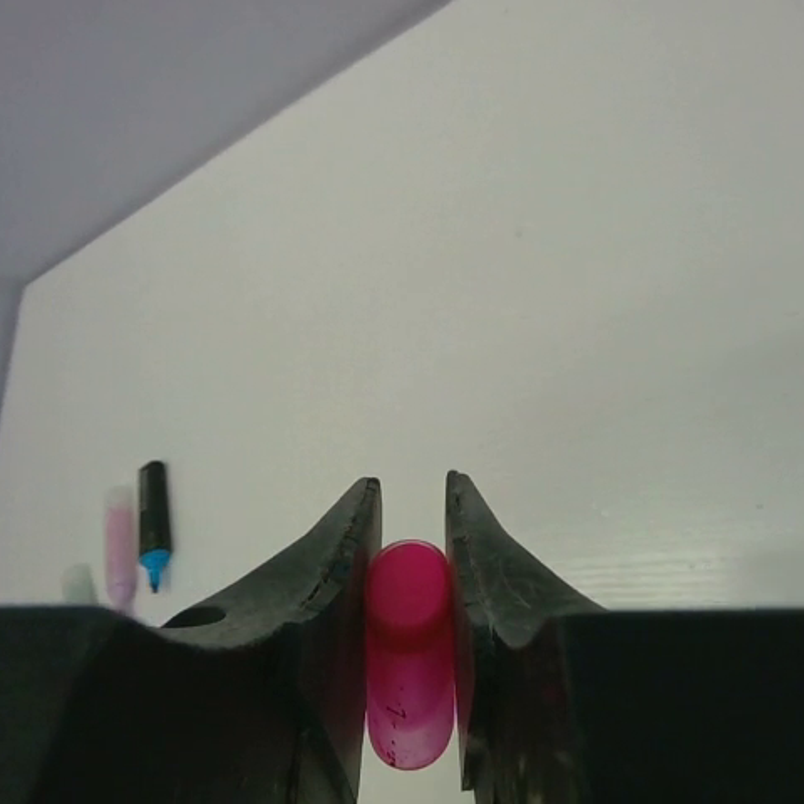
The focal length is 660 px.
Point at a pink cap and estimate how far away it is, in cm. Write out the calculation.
Location: (409, 587)
Edges: (408, 541), (411, 767)
Apparent size = sqrt((411 - 408)^2 + (767 - 541)^2) = 226 px
Real size: about 4.1 cm
Distance from the camera = focal length * real size / apparent size = 660 * 4.1 / 226 = 12.0 cm
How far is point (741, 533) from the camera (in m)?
0.25
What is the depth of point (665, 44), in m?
0.33
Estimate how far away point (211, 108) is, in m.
0.53
